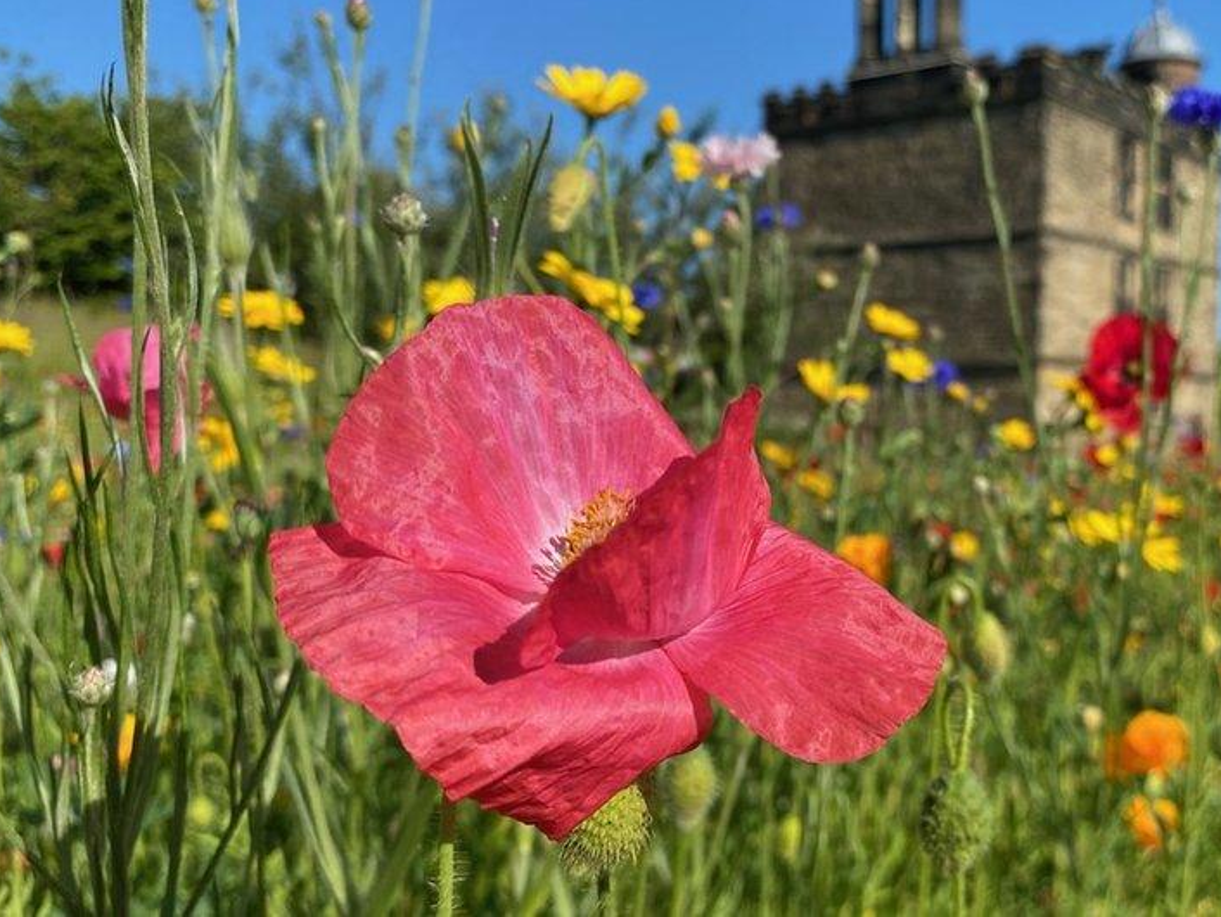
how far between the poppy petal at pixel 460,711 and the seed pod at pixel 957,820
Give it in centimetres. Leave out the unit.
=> 12.8
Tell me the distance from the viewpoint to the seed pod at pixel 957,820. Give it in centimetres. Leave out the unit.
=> 28.9
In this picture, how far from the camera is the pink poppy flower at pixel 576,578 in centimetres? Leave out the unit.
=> 18.8
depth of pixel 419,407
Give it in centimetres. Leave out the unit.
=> 20.6
